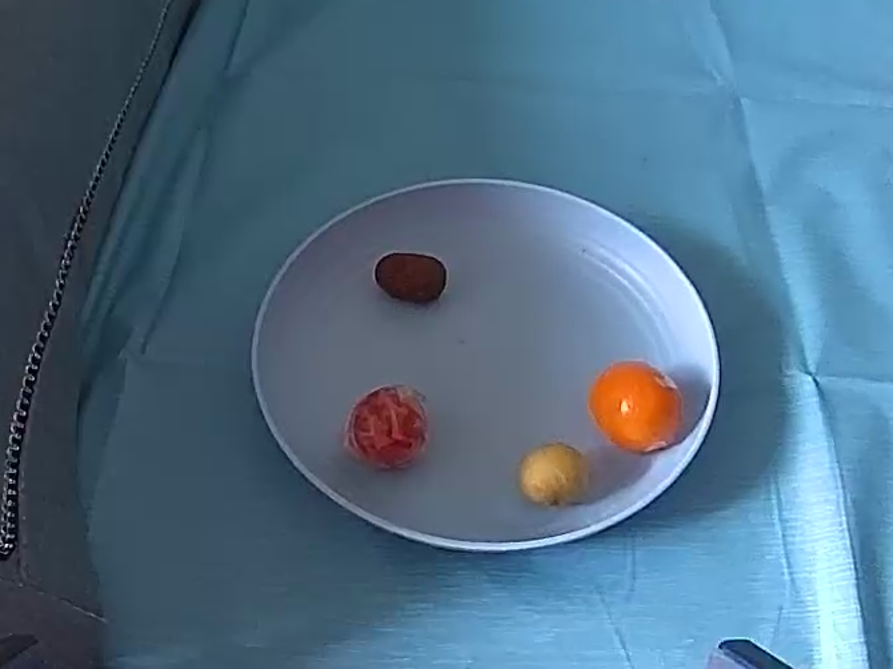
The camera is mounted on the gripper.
The bare smooth orange fruit at 632,404 or the white plate at 559,291: which is more compact in the real world?

the bare smooth orange fruit

I need the image direction: is the bare smooth orange fruit at 632,404 up or down from the white plate at 559,291 in this shot?

down

Left or right: in which direction does the bare smooth orange fruit at 632,404 need to move to be horizontally centred, with the camera kept still?

left

